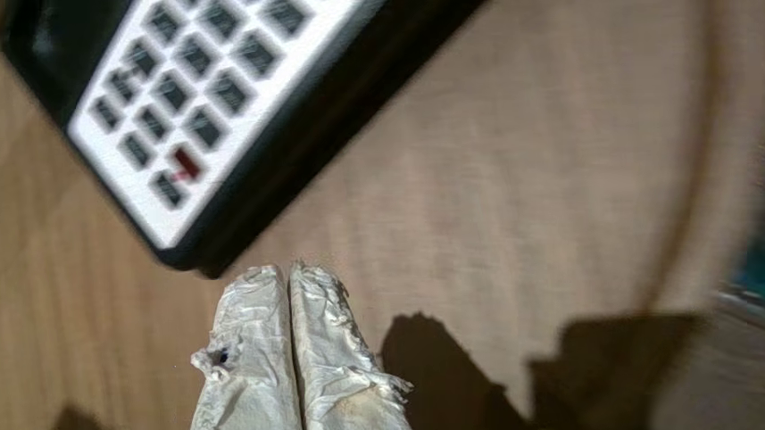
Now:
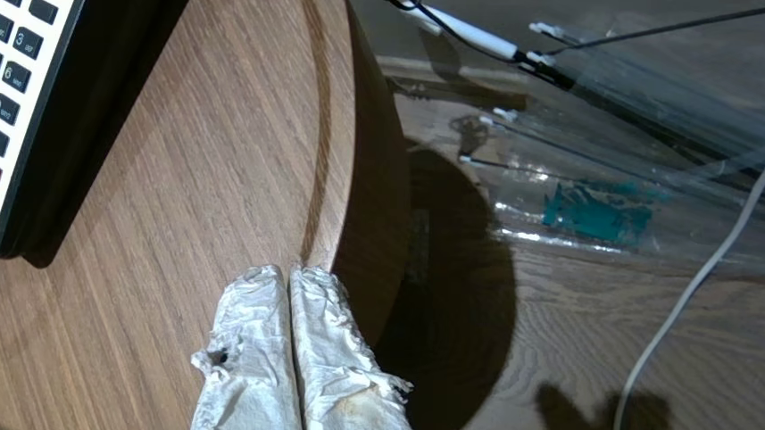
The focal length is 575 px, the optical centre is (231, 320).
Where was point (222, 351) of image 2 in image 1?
on the gripper
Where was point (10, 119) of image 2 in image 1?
[235, 107]
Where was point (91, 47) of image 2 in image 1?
[374, 37]
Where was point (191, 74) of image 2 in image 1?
[481, 92]
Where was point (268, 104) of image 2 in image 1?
[587, 168]
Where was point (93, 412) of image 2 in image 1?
out of view
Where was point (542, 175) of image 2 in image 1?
hidden
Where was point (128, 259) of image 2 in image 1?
hidden
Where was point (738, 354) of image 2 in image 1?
out of view
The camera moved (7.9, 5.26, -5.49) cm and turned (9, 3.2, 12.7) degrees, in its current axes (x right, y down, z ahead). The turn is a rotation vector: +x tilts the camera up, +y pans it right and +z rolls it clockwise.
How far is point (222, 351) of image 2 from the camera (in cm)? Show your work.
Same point in image 1: it moves with the camera, so can't triangulate
Depth by eye ≈ 10.2 cm
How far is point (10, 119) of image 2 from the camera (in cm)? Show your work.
Same point in image 1: (235, 107)
Lens distortion: small
With the camera's turn undone = (235, 107) rotated by (-9, -3.2, -12.7) degrees = (168, 211)
Parallax in x = 168 − 10 = 158 px
Pixels from centre = 168 − 231 = -63 px
Depth = (focal length × move right − pixels from centre × move ahead) / parallax = (575 × 7.9 − (-63) × (-5.49)) / 158 = (4542.5 − 345.87) / 158 = 4196.63 / 158 = 26.6 cm
